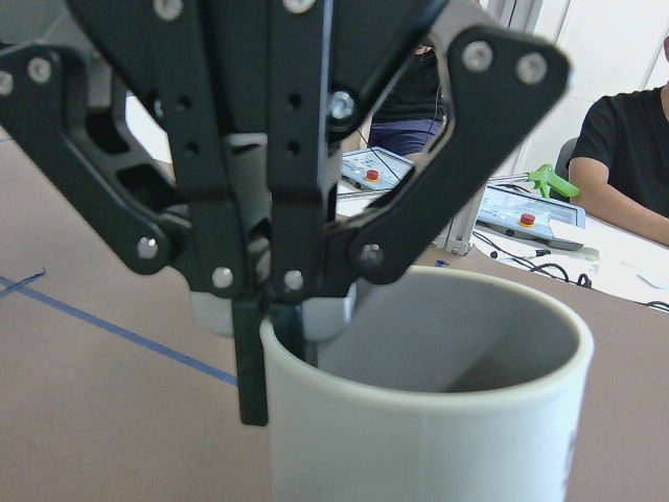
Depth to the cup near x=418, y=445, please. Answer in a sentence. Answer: I'd estimate 4.1 inches.
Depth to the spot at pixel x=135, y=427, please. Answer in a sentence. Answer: I'd estimate 15.1 inches.
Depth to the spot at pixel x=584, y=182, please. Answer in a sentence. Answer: I'd estimate 49.1 inches.
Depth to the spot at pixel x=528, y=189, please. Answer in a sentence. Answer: I'd estimate 47.7 inches.
